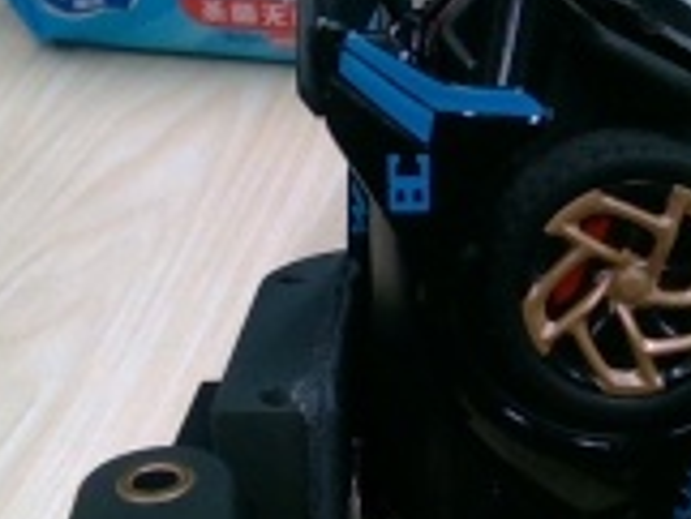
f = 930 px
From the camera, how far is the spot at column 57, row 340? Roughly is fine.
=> The camera is 25 cm from the spot at column 57, row 340.
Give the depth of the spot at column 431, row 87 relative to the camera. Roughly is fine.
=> 8 cm, roughly.
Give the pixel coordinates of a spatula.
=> The camera can't see the spatula from here.
